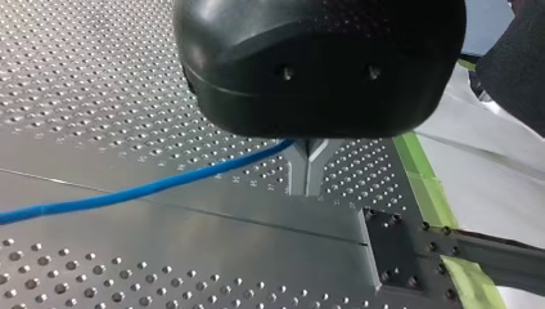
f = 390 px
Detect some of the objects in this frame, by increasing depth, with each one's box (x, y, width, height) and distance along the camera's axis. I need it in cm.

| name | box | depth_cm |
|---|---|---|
| black metal bracket | [360, 209, 65, 85] | 40.7 |
| green tape | [441, 256, 65, 53] | 40.9 |
| green tape | [393, 133, 65, 96] | 51.4 |

